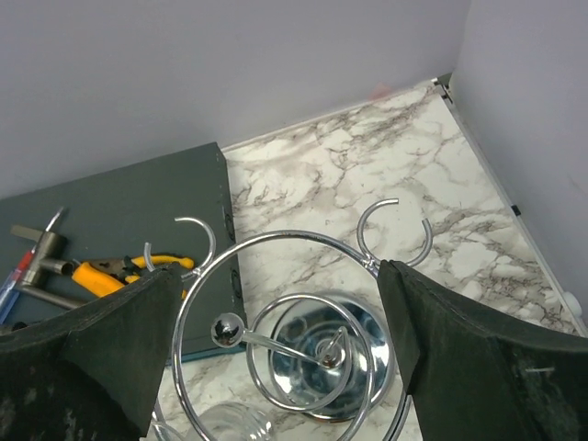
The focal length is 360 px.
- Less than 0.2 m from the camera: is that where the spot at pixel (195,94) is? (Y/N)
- N
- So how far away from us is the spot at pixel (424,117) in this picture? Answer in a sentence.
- Measured from the camera, the spot at pixel (424,117) is 0.530 m away.
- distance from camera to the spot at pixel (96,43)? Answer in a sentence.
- The estimated depth of the spot at pixel (96,43) from the camera is 0.387 m.
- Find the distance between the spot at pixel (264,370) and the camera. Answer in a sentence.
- From the lens, the spot at pixel (264,370) is about 0.429 m away.
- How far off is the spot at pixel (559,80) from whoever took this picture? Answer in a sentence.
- Relative to the camera, the spot at pixel (559,80) sits at a depth of 0.359 m.
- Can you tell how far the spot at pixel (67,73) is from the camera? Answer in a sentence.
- The camera sees the spot at pixel (67,73) at a depth of 0.410 m.
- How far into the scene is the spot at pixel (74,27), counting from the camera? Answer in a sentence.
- The picture puts the spot at pixel (74,27) at a depth of 0.367 m.
